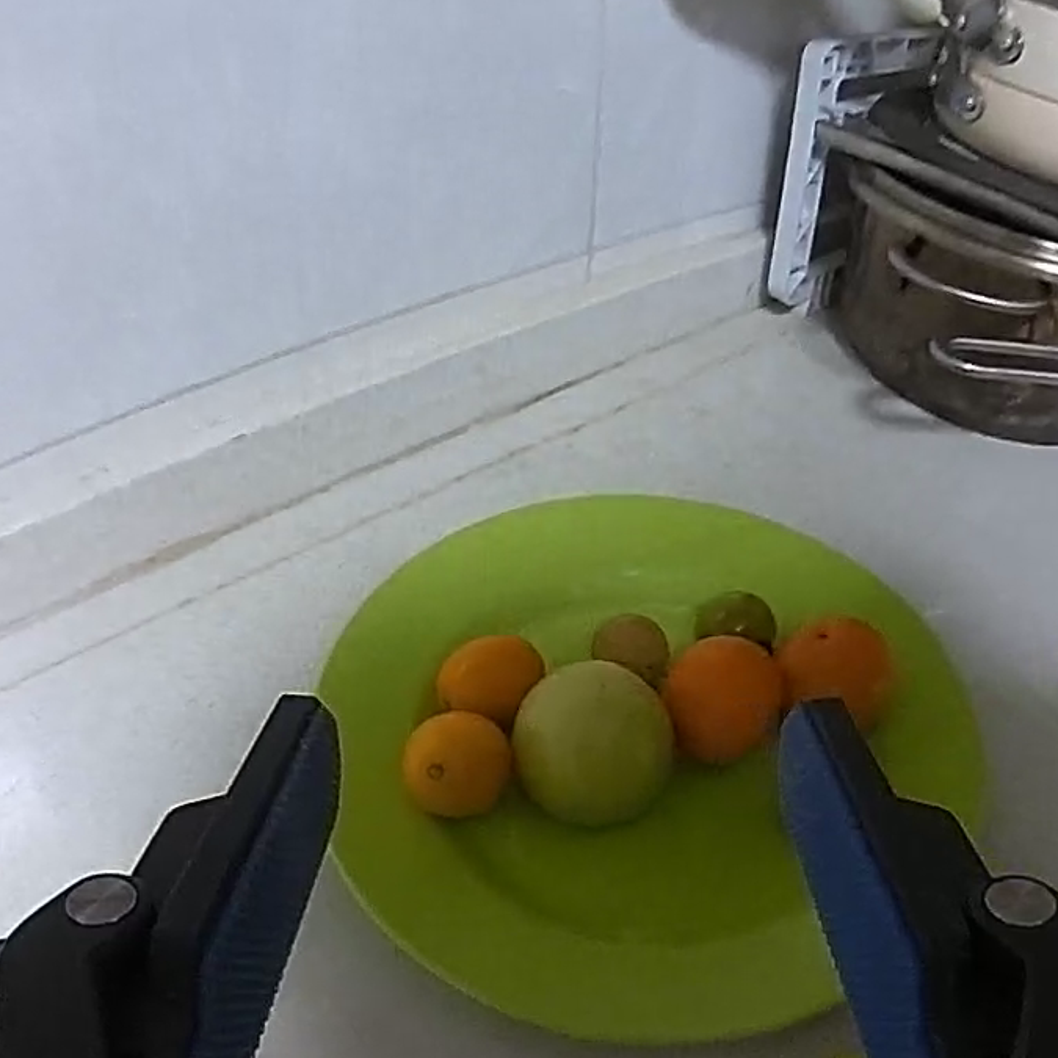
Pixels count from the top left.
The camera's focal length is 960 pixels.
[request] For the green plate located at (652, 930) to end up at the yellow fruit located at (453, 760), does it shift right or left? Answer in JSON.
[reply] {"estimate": "left"}
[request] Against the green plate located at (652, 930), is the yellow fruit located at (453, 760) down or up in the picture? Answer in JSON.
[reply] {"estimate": "up"}
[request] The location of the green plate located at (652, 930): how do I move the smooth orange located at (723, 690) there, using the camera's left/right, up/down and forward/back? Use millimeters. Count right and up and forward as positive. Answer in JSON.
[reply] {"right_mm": -23, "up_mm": -64, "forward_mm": -33}
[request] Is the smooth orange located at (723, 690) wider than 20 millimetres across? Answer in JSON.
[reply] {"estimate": true}
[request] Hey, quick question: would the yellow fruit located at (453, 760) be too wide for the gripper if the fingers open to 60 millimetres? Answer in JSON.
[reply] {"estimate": false}
